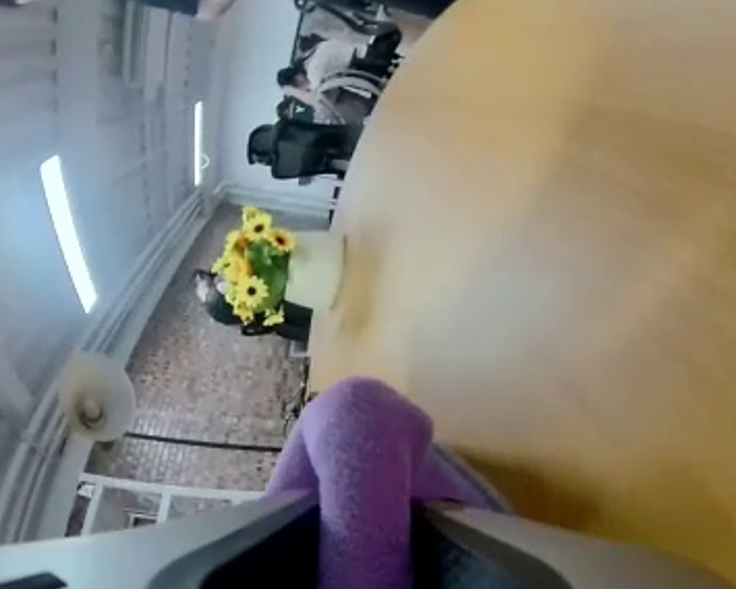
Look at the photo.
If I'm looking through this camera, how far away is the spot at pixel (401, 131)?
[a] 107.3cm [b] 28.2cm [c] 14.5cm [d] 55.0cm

[b]

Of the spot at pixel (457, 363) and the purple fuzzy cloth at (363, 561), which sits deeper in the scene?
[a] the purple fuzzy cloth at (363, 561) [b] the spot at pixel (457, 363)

[b]

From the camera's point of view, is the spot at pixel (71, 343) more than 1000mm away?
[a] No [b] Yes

[b]

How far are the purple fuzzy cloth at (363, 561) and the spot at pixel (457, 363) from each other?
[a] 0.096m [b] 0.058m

[a]

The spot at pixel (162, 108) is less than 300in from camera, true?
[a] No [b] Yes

[b]

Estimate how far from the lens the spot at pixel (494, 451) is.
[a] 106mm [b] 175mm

[a]

